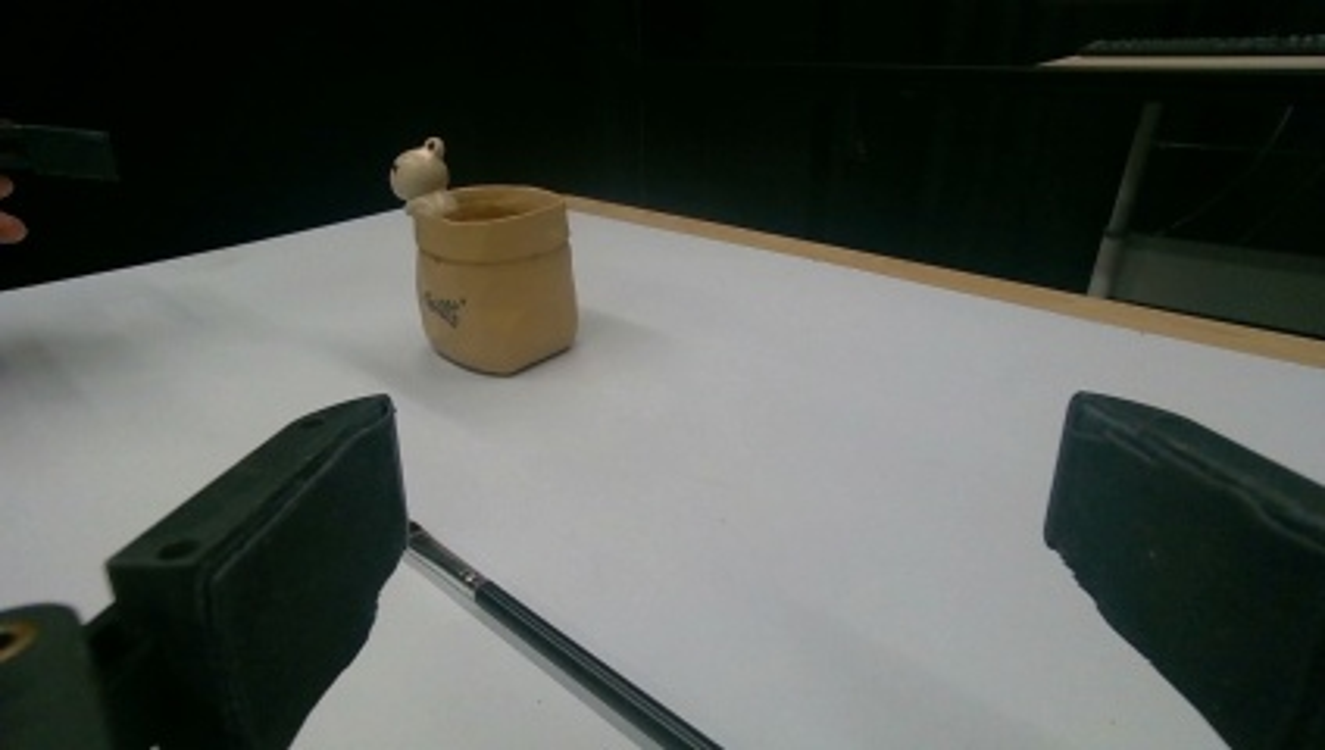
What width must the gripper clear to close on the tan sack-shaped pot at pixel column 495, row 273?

About 0.076 m.

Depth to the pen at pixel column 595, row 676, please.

About 0.177 m.

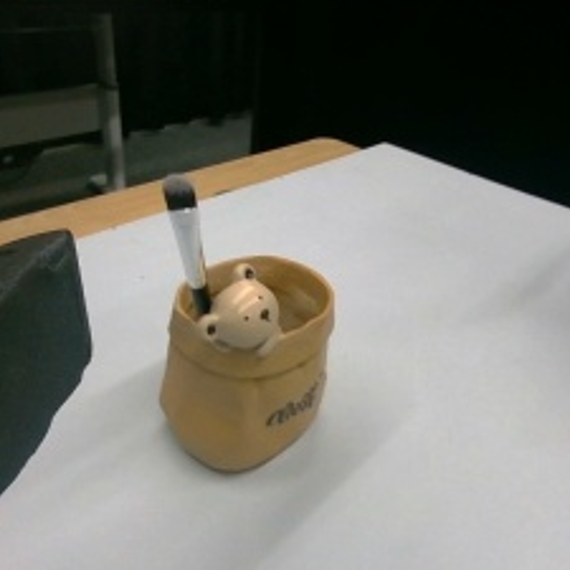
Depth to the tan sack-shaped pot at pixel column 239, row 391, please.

About 0.241 m.

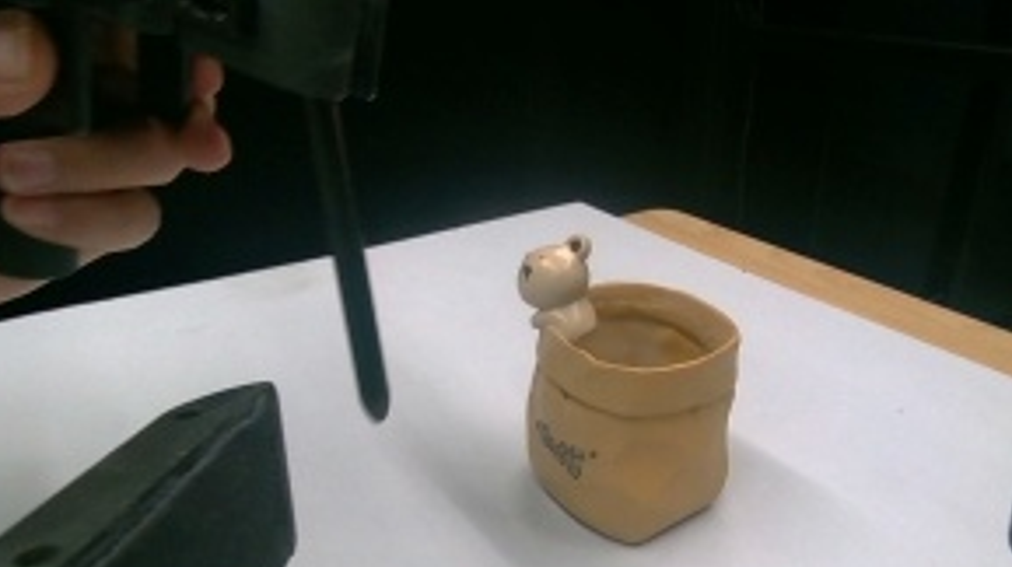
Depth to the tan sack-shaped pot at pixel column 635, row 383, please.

About 0.257 m.

